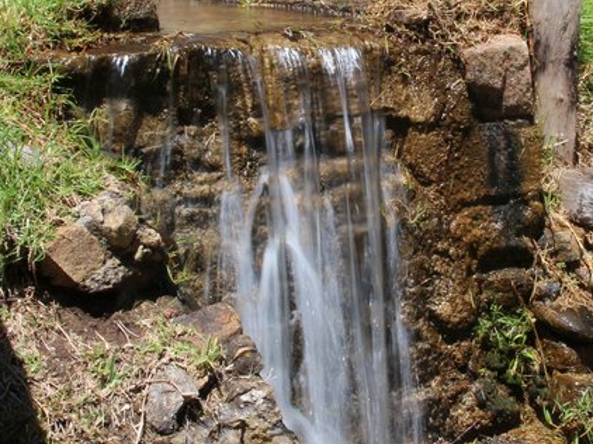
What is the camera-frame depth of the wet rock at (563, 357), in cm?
477.0
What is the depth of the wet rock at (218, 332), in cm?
362.5
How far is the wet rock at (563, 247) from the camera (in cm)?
498.8
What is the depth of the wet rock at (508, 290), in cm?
489.5
